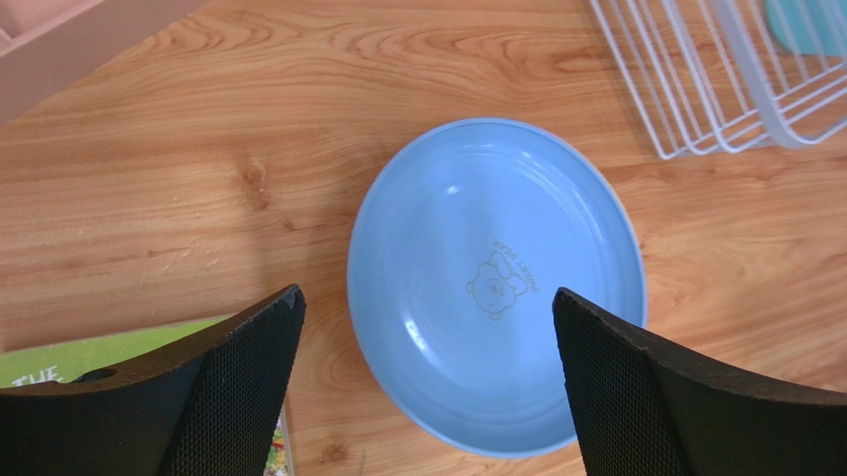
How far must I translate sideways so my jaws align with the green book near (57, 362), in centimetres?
Probably 17.7 centimetres to the left.
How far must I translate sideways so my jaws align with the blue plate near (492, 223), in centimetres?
Probably 4.1 centimetres to the right.
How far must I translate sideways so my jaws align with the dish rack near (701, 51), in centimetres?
Probably 24.1 centimetres to the right.
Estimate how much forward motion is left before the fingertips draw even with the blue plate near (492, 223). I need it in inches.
About 4.3 inches along the axis.
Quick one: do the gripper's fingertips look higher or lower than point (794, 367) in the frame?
The gripper's fingertips are higher in the frame.
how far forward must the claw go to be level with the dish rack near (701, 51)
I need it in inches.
I'd say 11.6 inches.
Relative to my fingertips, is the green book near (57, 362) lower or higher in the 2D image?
In the 2D image, the green book near (57, 362) appears lower than the fingertips.
